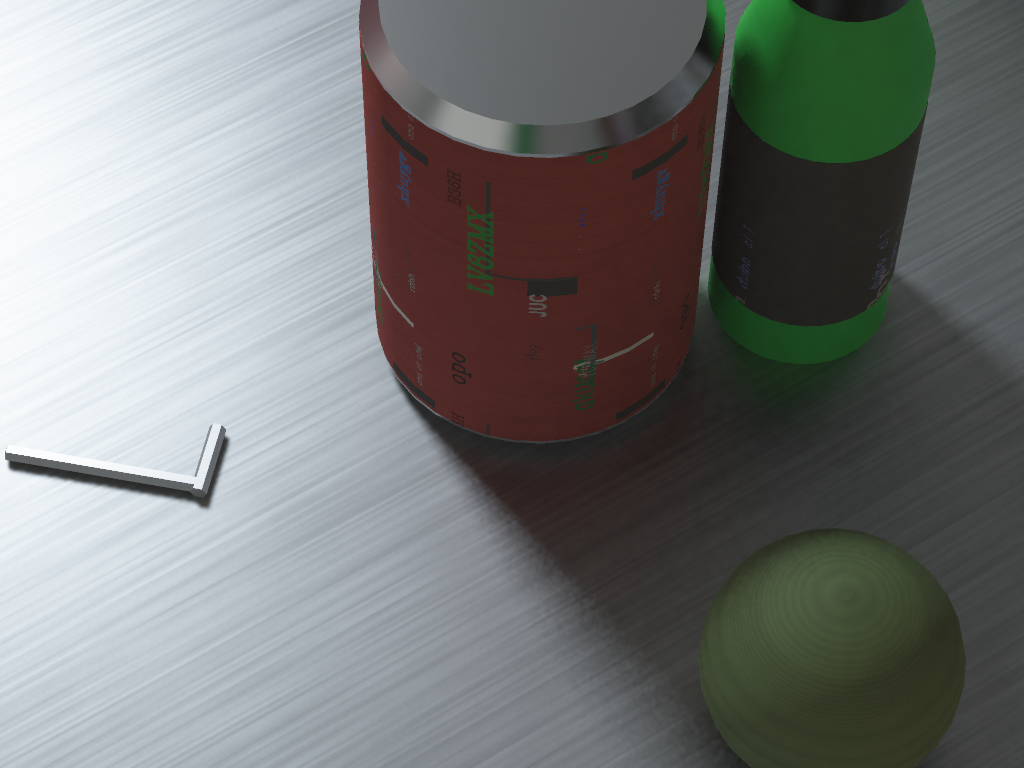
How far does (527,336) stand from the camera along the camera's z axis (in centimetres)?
58.7

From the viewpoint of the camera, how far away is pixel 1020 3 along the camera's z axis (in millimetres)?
702

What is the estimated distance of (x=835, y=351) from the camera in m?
0.636

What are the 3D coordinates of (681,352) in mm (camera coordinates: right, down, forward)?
(38, -7, 626)

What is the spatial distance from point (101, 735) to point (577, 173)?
158mm

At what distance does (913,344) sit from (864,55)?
0.339 ft

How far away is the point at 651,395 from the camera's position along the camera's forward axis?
2.046 ft

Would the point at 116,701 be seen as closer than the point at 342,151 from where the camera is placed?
Yes

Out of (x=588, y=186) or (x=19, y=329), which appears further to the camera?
(x=19, y=329)

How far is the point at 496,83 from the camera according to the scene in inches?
21.32

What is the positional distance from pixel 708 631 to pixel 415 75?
4.96 inches

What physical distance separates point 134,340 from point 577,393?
0.108m

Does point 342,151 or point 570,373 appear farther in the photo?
point 342,151

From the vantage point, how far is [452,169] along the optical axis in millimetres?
547

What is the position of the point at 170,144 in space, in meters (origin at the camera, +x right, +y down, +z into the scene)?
(-0.083, -0.058, 0.674)

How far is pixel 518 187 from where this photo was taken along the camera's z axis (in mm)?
545

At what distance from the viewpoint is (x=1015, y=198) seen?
0.666 meters
